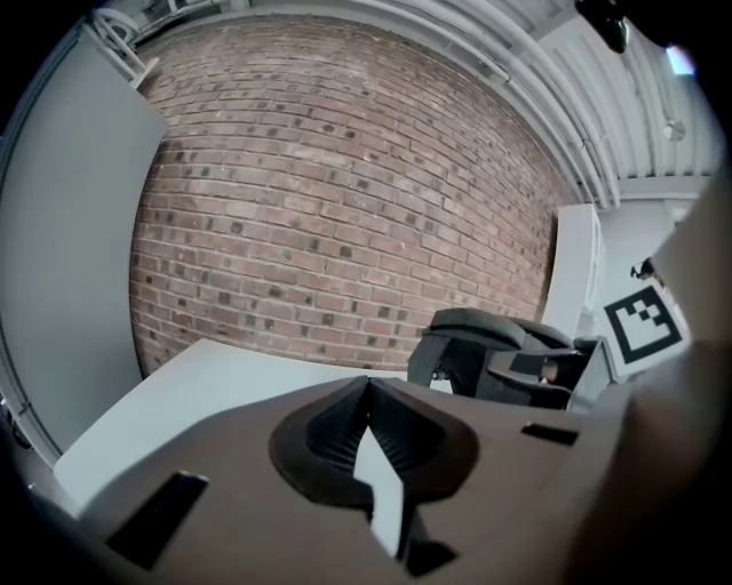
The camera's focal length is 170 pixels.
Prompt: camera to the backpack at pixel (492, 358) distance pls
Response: The image puts the backpack at pixel (492, 358) at a depth of 16.0 centimetres.

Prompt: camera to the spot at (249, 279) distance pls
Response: The image puts the spot at (249, 279) at a depth of 49.9 centimetres.

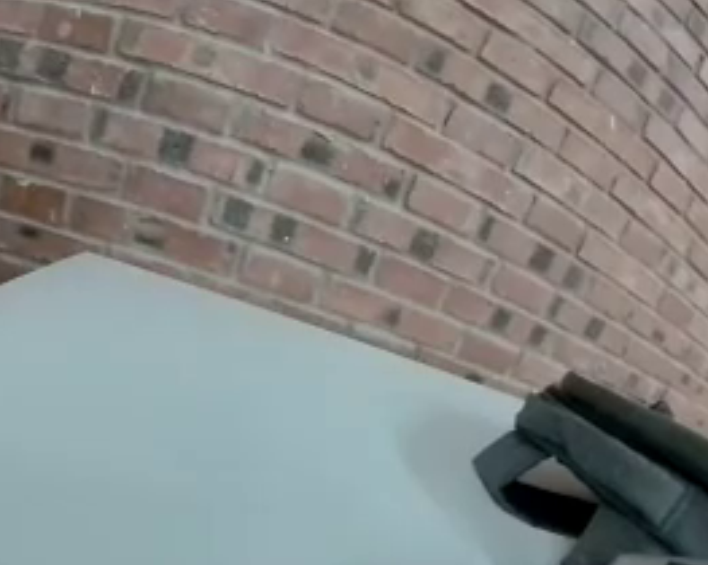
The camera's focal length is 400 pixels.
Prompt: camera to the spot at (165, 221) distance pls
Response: The image puts the spot at (165, 221) at a depth of 53.8 centimetres.

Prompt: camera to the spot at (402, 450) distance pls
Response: The image puts the spot at (402, 450) at a depth of 36.4 centimetres.

